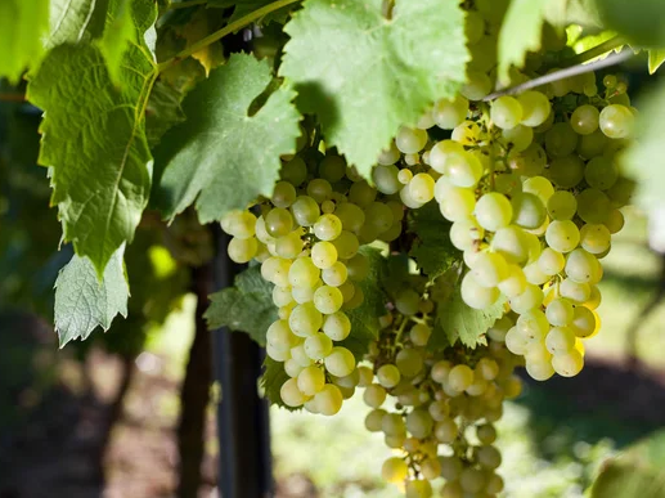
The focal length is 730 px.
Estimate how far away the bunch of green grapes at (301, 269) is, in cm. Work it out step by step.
Opposite edges: (326, 155), (326, 415)
True size ≈ 12.7 cm
Size in the image = 415 - 155 = 260 px
Depth = focal length * true size / size in the image = 730 * 12.7 / 260 = 35.7 cm
